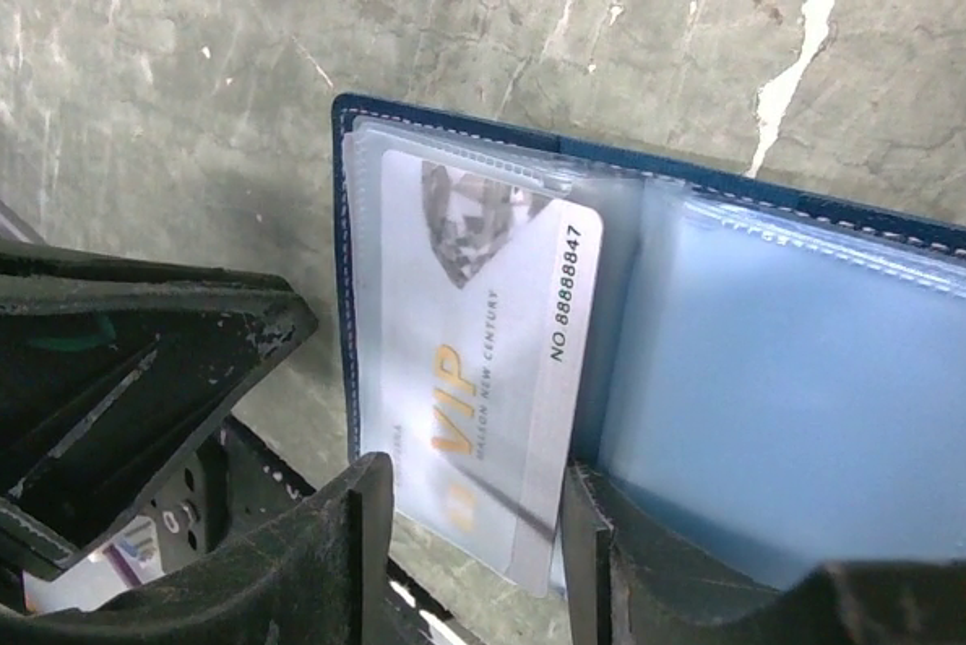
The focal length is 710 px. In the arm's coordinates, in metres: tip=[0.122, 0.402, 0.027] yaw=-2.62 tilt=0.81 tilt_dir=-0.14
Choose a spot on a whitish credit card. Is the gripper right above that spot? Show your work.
Whitish credit card: pixel (487, 244)
Where the gripper would land: (493, 464)
Offset right in the picture ≈ 0.003 m
Offset up in the picture ≈ 0.049 m
Picture right, in the arm's axes = (cos(yaw), sin(yaw)) = (cos(-2.62), sin(-2.62)) = (-0.867, -0.498)
Picture up, in the arm's axes = (-sin(yaw), cos(yaw)) = (0.498, -0.867)
Move = offset right · picture right + offset up · picture up = 0.003 · (-0.867, -0.498) + 0.049 · (0.498, -0.867) = (0.022, -0.044) m
Goal = tip + move = (0.122, 0.402) + (0.022, -0.044) = (0.144, 0.358) m
Length of the move = √(0.022² + (-0.044)²) = 0.049 m
Lined up (within 0.02 m)? 0.049 ≥ 0.02, so no
